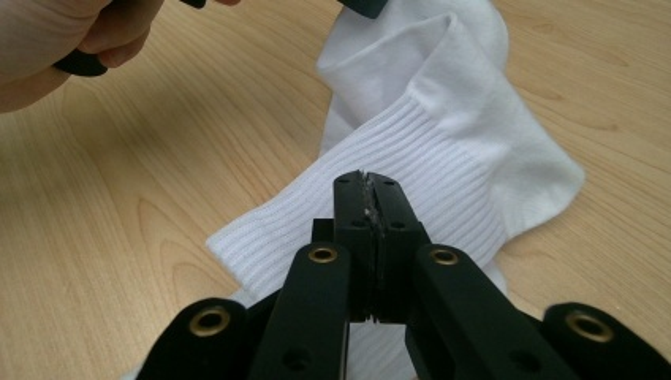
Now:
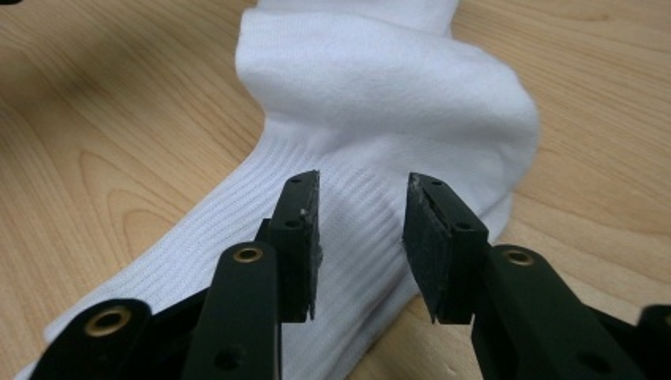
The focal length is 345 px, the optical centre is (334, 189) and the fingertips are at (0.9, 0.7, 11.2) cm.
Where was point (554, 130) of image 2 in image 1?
[555, 236]
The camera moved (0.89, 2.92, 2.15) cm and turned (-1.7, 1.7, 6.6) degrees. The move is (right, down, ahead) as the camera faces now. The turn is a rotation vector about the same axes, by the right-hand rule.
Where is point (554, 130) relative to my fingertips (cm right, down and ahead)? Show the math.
In image 1: (555, 236)
Lens distortion: small
Corrected for the turn = (555, 236) rotated by (1.7, -1.7, -6.6) degrees = (544, 200)
Shift in y = 200 - 130 = 70 px
Pixels from centre = 200 - 189 = 11 px
Depth = (focal length × move down - pixels from centre × move ahead) / shift = (345 × 2.92 - 11 × 2.15) / 70 = (1007.4 - 23.65) / 70 = 983.75 / 70 = 14.1 cm
Right of the camera = (x - centre x) × depth / focal length = (554 - 334) × 14.1 / 345 = 9.0 cm
Down from the camera = (y - centre y) × depth / focal length = (130 - 189) × 14.1 / 345 = -2.4 cm
Offset = (right, down, depth) - fingertips = (9.0, -2.4, 14.1) - (0.9, 0.7, 11.2) = (8.1, -3.1, 2.9) cm
Would the fingertips close on that exact spot? no
